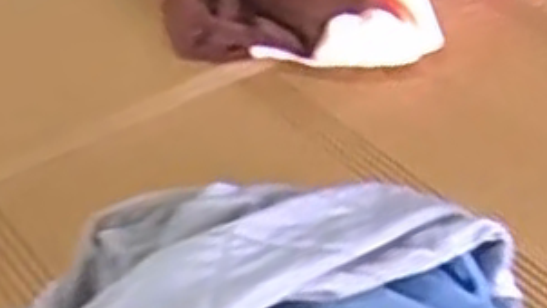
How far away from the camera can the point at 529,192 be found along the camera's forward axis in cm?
104.9

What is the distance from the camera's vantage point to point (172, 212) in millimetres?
883

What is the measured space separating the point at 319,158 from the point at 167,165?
0.14 m

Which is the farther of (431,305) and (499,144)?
(499,144)

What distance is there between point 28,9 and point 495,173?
0.57 m

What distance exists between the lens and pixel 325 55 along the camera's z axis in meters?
1.17

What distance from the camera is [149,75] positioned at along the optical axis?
1.19 m

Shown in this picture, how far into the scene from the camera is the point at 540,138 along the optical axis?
3.568 ft

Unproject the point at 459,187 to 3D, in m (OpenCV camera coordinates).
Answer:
(0.169, 0.030, 1.055)

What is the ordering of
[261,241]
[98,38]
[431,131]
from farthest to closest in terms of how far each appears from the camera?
[98,38], [431,131], [261,241]

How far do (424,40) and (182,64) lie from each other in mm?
250

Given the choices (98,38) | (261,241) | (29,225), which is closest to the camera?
(261,241)

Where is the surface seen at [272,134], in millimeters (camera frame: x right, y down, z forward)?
(-1, -18, 1106)

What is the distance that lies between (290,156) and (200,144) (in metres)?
0.09

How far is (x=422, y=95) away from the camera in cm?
115.3

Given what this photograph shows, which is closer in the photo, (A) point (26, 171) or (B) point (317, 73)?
(A) point (26, 171)

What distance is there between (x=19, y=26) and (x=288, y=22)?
1.056ft

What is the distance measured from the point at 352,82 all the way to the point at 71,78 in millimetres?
289

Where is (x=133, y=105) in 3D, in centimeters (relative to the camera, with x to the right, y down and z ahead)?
(-13.8, -4.8, 115.3)

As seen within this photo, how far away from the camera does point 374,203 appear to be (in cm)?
89.5

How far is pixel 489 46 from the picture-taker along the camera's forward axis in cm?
120.1

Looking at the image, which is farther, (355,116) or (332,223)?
(355,116)

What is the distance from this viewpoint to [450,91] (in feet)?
3.78
